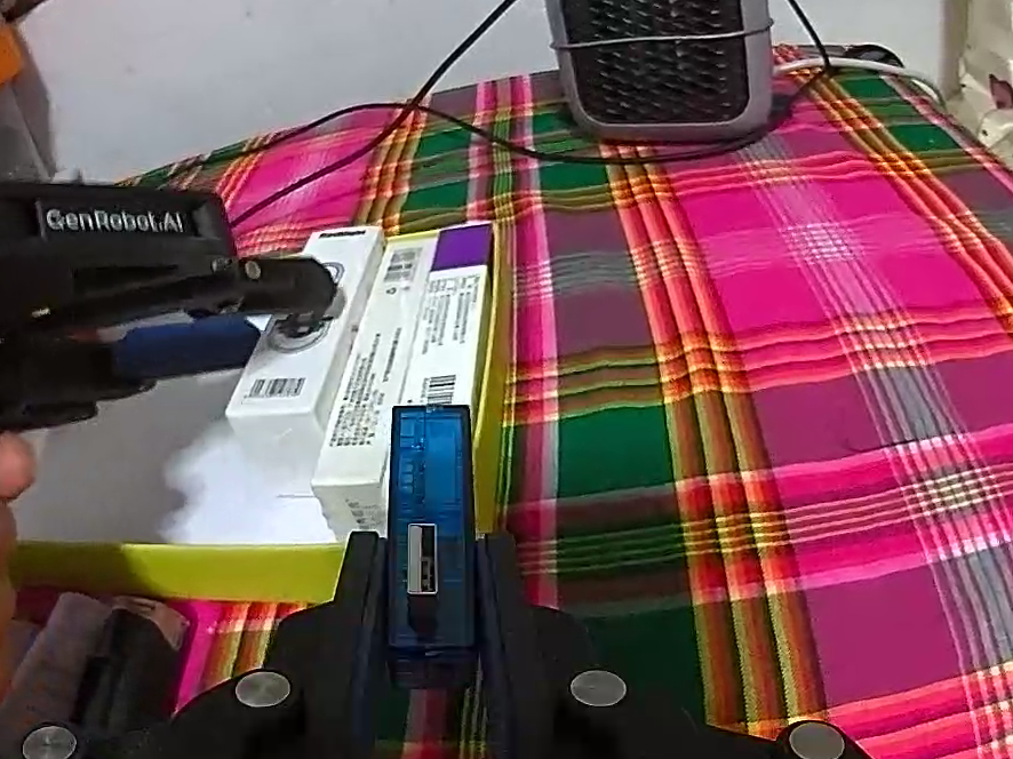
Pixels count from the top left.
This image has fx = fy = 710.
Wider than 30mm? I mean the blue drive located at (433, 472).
nope
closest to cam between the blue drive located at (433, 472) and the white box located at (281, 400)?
the blue drive
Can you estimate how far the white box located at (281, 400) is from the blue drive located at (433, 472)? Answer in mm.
roughly 95mm
